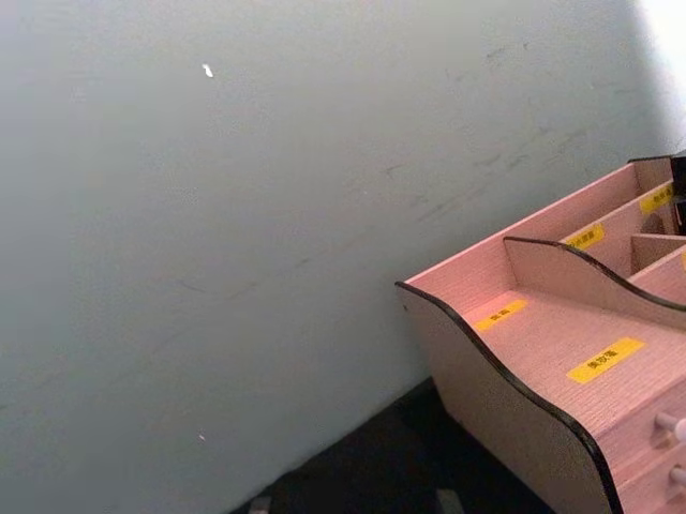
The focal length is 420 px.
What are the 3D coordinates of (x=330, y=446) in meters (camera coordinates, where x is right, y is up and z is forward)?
(-0.015, -0.206, 0.444)

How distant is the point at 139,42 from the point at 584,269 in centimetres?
40.6

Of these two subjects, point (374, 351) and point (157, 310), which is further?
point (374, 351)

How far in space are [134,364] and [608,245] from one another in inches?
17.48

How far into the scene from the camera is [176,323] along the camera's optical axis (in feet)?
1.244

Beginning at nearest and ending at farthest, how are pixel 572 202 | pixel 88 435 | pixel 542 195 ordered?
1. pixel 88 435
2. pixel 572 202
3. pixel 542 195

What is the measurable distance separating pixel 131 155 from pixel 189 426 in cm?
25.2

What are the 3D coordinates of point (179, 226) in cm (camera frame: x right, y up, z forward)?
(-14.5, 2.1, 36.9)

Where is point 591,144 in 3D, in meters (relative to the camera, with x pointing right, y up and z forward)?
(0.301, 0.131, 0.512)

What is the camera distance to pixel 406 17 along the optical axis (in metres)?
0.408

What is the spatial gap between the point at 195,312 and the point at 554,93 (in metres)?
0.457

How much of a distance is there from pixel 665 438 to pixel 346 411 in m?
0.277

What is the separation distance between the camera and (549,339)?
13.68 inches

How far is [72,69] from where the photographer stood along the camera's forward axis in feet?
1.065

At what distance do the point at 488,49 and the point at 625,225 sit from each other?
22.5 centimetres

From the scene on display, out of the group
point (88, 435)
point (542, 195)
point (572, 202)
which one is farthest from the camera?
point (542, 195)

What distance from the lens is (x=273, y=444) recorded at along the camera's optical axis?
0.428 metres

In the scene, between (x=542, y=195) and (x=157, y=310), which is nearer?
(x=157, y=310)

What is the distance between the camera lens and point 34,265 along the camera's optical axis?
0.335 meters

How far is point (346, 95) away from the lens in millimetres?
401

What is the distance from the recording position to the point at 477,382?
32.6 cm

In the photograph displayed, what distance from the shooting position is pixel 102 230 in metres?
0.349

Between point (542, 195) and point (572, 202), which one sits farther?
point (542, 195)
